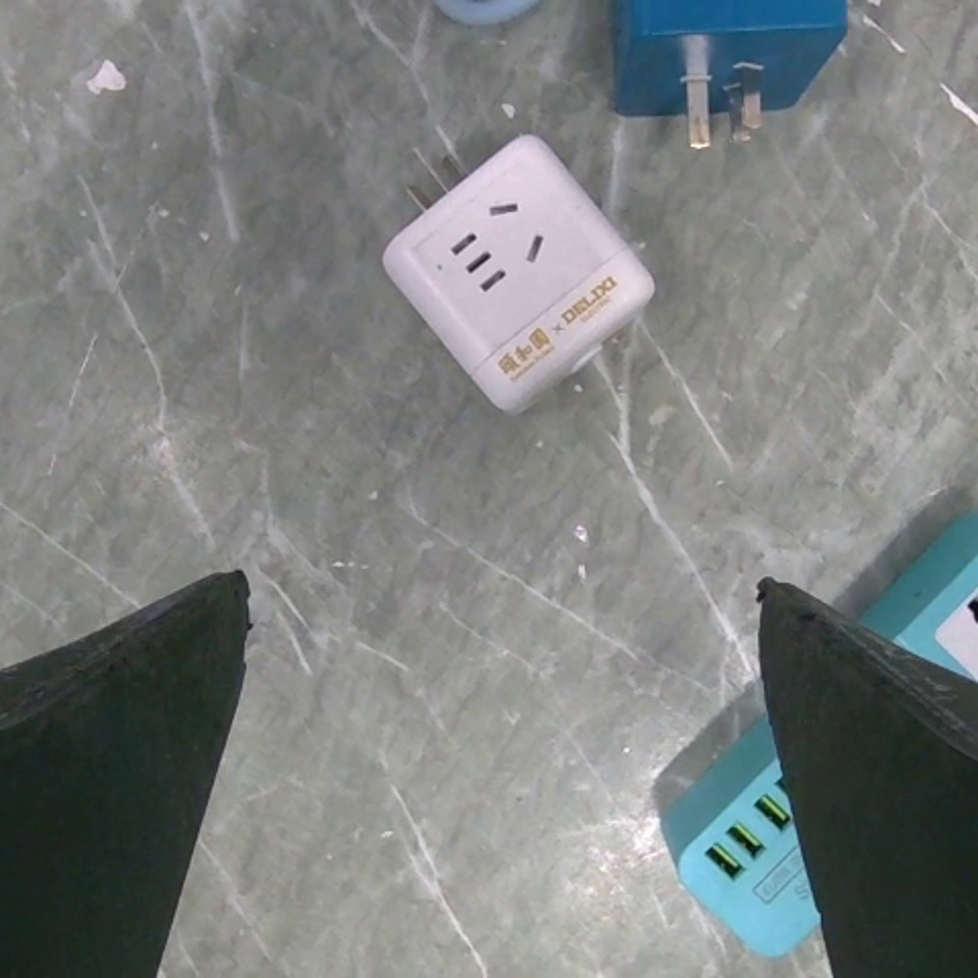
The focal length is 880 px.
Operator: To push the teal power strip toward the gripper, which side of it should your hand go on, left or right, as seen from the camera?
A. left
B. right
Robot: B
Operator: Suppose someone exchanges the positions of the cube adapter and the blue plug; where would the cube adapter sit relative to the blue plug in the photo, left or right?
A. left
B. right
Robot: B
Operator: If you spun the picture half a turn, which of the teal power strip or the cube adapter would sit higher in the frame?
A. the teal power strip
B. the cube adapter
Robot: A
Operator: Shifting my gaze from the teal power strip to the blue plug in this shot, do my eyes move left or right?
A. left
B. right
Robot: A
